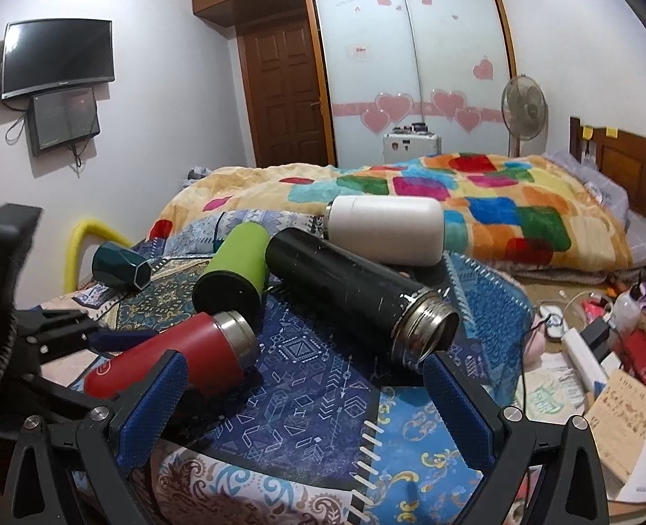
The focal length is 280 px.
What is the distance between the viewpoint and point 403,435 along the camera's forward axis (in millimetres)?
145

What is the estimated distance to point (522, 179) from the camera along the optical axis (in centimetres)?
72.7

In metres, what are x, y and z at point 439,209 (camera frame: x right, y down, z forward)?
(0.129, -0.059, 0.288)

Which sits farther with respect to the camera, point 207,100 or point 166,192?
point 207,100

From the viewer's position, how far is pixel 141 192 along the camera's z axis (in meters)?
1.40

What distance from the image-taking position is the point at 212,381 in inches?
5.99

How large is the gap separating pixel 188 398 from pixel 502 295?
0.39m

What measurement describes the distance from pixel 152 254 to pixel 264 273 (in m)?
0.62

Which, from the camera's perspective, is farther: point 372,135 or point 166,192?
point 372,135

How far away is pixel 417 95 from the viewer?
67.50 inches

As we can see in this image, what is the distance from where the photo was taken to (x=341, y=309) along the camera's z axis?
209 millimetres

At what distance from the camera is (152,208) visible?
59.15 inches

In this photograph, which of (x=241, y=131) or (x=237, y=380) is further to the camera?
(x=241, y=131)

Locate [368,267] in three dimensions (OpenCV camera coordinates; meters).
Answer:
(0.035, 0.004, 0.213)

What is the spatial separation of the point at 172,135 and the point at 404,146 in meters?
1.56

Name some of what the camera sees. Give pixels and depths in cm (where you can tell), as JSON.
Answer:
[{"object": "dark teal cup", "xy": [122, 266], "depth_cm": 32.4}, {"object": "black flask", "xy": [358, 302], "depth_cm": 19.5}, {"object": "white cup", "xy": [385, 234], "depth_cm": 29.9}, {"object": "cluttered desk", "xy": [608, 384]}, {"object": "colourful blanket", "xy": [449, 189], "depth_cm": 73.4}, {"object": "green cup", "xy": [231, 275], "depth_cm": 22.7}]

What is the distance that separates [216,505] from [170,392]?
10.4 cm

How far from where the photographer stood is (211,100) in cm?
204.6
